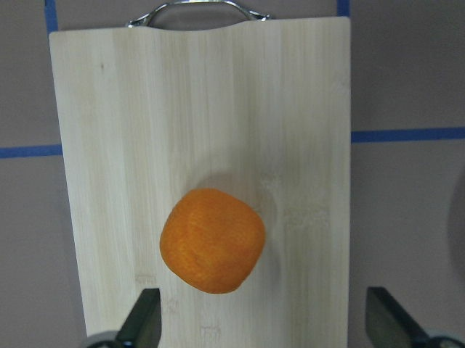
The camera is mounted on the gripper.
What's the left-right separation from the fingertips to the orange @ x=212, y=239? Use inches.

left by 1.1

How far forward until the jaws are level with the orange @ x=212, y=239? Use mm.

61

